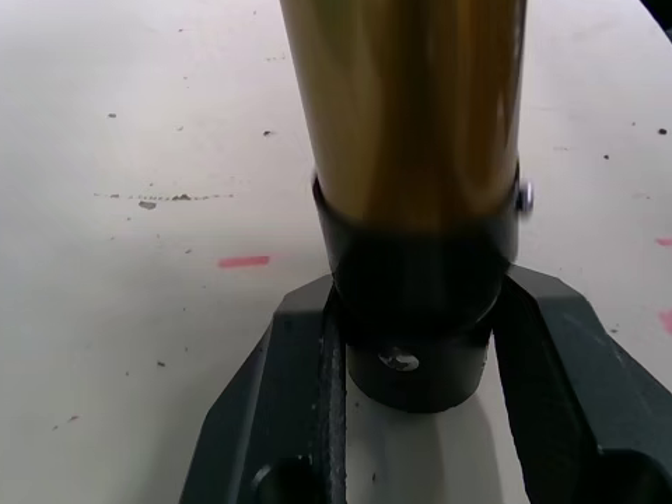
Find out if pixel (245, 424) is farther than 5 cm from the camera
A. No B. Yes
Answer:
B
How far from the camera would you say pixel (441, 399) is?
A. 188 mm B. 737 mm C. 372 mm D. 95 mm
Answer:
D
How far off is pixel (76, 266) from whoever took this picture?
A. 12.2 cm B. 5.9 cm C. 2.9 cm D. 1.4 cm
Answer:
A
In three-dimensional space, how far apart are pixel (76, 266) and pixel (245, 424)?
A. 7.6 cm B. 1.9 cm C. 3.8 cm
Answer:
A
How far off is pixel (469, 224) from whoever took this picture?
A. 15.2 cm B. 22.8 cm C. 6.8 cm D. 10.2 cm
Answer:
C
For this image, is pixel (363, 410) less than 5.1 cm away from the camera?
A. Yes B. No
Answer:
B
